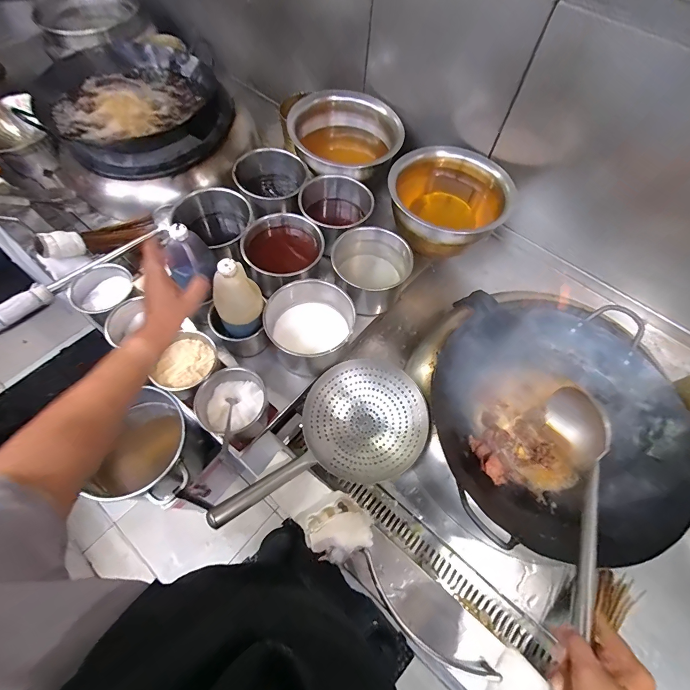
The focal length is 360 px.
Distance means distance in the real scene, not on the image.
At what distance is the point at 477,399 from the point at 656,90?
717 millimetres

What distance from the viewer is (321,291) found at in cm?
73.8

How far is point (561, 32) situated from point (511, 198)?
0.309 metres

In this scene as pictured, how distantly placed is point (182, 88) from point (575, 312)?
112.0 centimetres

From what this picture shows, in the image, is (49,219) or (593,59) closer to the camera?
(593,59)

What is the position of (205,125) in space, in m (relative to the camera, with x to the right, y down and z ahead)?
(-0.354, -0.556, 0.904)

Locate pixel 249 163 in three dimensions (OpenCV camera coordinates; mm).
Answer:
(-231, -440, 864)

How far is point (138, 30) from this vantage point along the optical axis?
95.3 cm

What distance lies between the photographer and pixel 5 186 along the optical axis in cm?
87.4

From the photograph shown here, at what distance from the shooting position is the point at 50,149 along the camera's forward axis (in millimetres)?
921

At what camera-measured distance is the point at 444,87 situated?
868mm

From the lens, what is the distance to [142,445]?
36.36 inches

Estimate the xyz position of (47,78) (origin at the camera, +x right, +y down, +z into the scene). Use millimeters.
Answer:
(-720, -646, 862)

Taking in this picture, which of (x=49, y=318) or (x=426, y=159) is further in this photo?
(x=49, y=318)

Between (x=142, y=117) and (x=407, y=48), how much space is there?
641 millimetres

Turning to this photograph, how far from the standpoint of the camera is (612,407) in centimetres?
66.0

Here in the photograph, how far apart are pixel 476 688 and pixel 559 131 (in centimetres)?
105.6

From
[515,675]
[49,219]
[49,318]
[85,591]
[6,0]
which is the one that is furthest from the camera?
[49,318]

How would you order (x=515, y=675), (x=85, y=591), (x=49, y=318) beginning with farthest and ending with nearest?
(x=49, y=318) → (x=515, y=675) → (x=85, y=591)

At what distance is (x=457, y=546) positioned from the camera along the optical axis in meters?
0.665

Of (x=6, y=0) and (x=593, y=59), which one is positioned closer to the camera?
(x=593, y=59)

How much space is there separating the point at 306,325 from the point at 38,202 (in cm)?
72.1

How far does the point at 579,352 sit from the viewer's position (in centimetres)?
70.3
